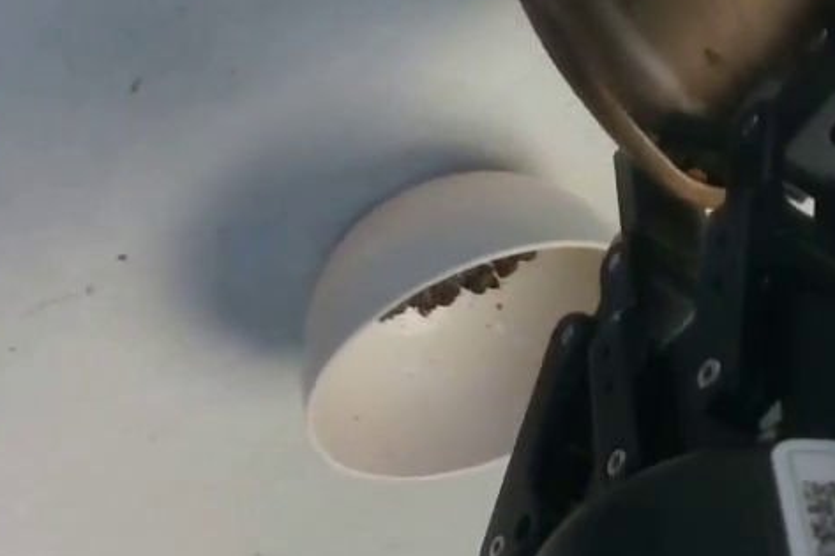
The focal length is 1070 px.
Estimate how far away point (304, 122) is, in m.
0.305
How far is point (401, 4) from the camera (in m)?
0.286
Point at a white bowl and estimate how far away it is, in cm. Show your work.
Position in the image: (413, 396)
Edge pixels: (351, 469), (525, 176)
Span in the image = √((525 - 351)² + (469 - 176)²) = 341 px
Real span ≈ 11.1 cm
Distance from the camera = focal length · real span / span in the image = 1070 · 11.1 / 341 = 34.8 cm
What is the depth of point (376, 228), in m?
0.314
